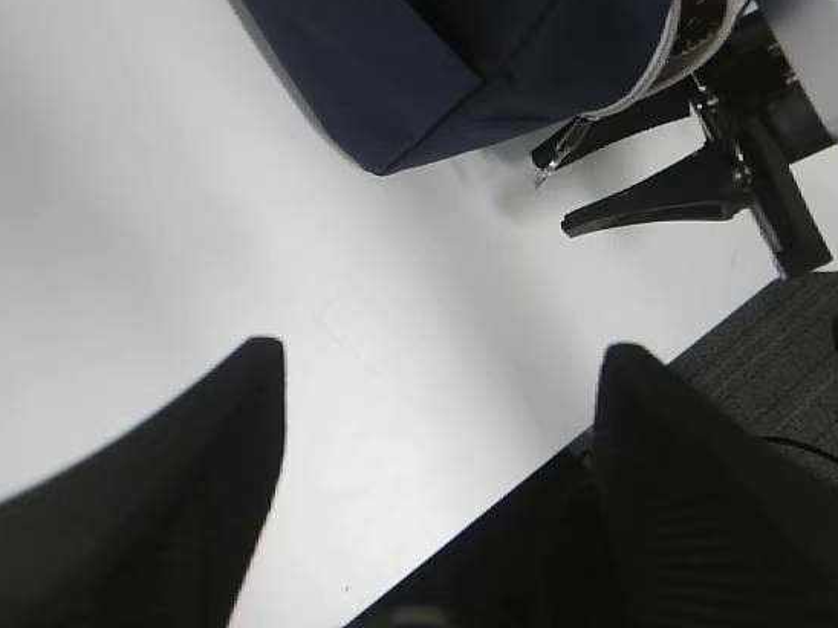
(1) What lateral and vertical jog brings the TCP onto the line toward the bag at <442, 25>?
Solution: Roughly 0.1 in left and 2.1 in up.
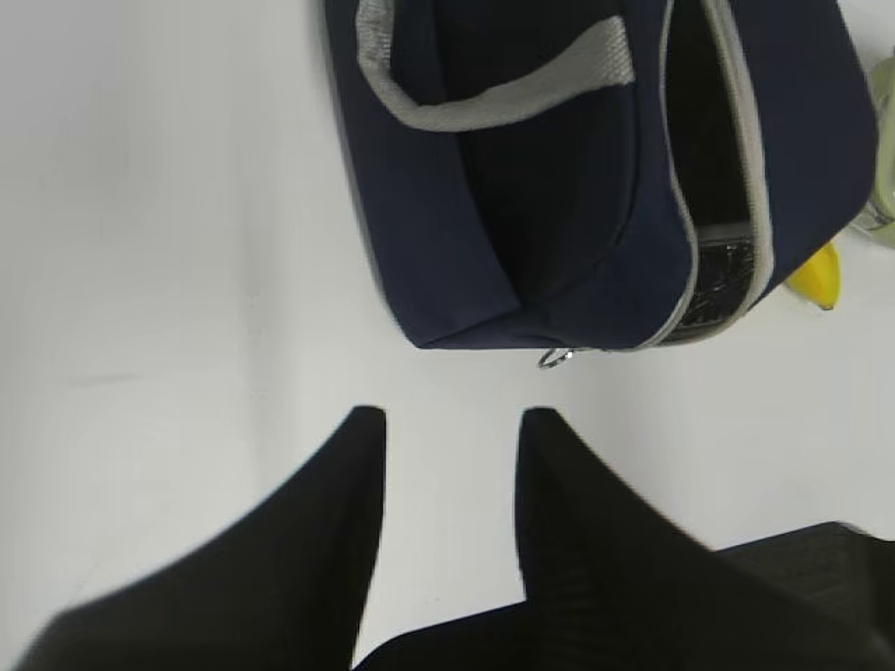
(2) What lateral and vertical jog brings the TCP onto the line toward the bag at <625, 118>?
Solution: Roughly 1.9 in right and 2.2 in up.
